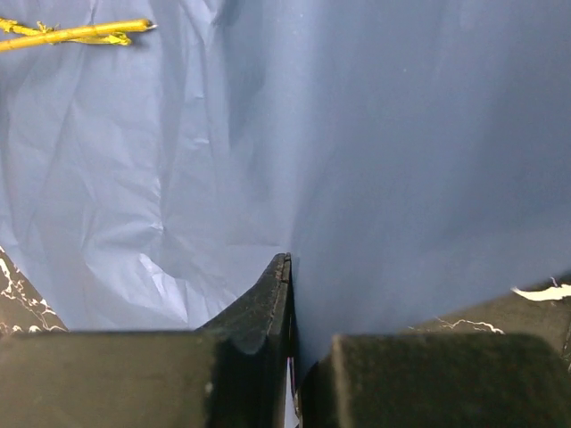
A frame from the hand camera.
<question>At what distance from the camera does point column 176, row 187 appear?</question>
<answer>about 9.5 inches</answer>
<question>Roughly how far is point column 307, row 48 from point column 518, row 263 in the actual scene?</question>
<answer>about 5.1 inches</answer>
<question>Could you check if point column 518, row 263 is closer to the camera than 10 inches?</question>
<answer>yes</answer>
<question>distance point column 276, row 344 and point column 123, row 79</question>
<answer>about 8.8 inches</answer>
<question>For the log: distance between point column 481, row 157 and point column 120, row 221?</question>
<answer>about 9.4 inches</answer>
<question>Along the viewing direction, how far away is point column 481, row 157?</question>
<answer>about 6.0 inches</answer>
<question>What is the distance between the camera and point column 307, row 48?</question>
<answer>about 6.8 inches</answer>
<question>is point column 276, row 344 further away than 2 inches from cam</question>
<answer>yes</answer>
